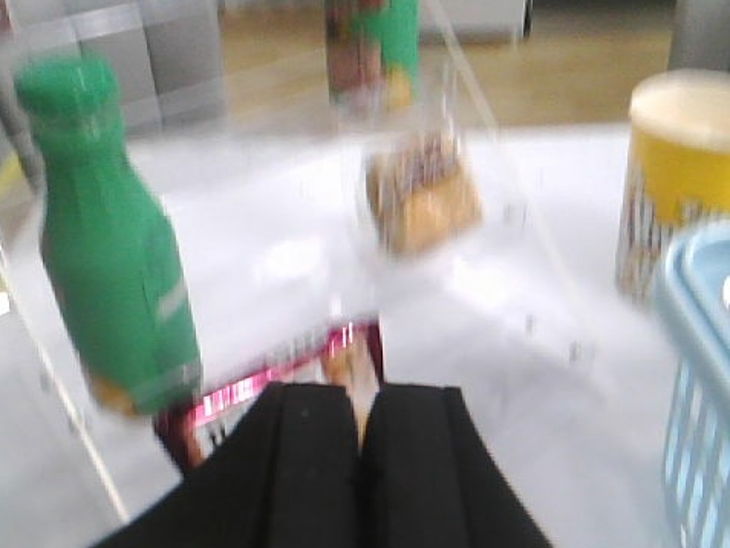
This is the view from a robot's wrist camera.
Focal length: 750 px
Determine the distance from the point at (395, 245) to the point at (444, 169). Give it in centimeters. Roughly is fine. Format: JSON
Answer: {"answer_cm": 6}
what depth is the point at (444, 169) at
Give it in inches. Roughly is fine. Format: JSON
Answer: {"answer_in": 20}
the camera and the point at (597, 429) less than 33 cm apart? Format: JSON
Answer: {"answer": false}
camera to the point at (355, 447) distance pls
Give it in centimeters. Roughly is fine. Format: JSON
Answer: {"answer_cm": 10}
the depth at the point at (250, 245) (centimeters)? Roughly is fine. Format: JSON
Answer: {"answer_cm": 75}
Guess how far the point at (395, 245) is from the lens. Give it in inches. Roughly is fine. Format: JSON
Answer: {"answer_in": 21}
